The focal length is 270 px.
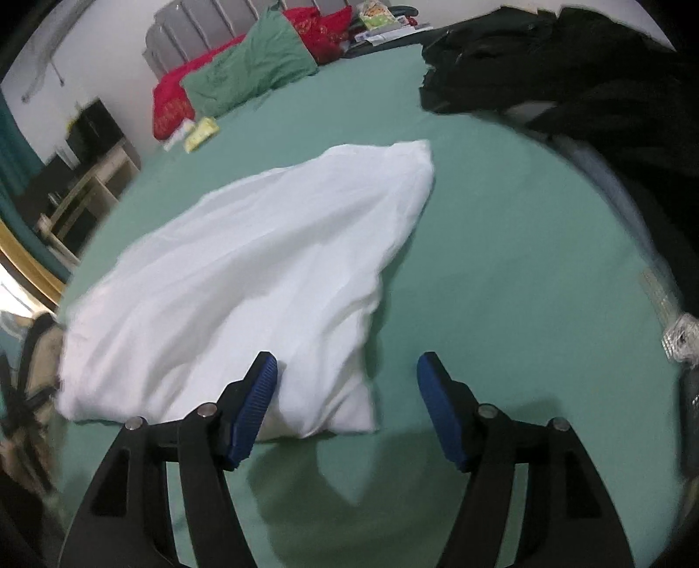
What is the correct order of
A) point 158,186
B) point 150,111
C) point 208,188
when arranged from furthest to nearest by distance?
1. point 150,111
2. point 158,186
3. point 208,188

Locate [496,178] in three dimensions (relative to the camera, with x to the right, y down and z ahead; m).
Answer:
(0.109, -0.080, 0.163)

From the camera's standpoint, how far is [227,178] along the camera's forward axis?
322 millimetres

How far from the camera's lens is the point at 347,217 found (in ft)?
0.560

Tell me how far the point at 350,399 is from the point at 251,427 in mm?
47

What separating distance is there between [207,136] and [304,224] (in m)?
0.665

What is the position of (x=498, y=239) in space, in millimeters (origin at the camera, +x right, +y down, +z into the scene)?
(88, -29, 137)

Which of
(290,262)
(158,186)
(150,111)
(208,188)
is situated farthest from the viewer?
(150,111)

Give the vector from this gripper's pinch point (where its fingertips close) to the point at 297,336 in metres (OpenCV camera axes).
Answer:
(-0.026, -0.013, 0.003)

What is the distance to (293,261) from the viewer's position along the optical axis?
0.540ft

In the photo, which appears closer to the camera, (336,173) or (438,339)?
(438,339)

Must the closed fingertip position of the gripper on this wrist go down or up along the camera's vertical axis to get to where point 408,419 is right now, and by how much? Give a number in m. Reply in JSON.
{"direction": "down", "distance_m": 0.020}

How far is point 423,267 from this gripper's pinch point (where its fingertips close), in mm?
65

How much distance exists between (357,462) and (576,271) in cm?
15.0

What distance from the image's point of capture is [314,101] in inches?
16.64

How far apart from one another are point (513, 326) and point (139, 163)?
94.30 inches

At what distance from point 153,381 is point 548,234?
0.892 feet

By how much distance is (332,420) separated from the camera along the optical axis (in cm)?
10.9

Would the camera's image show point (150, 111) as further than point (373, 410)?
Yes

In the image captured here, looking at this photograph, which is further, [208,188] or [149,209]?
[149,209]

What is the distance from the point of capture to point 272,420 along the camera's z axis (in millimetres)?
113

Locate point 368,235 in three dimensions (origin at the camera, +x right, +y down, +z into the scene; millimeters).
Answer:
(13, -32, 160)

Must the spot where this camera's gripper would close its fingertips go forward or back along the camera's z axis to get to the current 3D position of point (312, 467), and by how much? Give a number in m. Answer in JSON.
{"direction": "back", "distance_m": 0.024}

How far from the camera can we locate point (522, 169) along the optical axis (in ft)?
0.527

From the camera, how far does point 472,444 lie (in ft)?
0.200

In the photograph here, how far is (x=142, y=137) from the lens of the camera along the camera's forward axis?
4.338 feet

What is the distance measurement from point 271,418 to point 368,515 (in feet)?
0.212
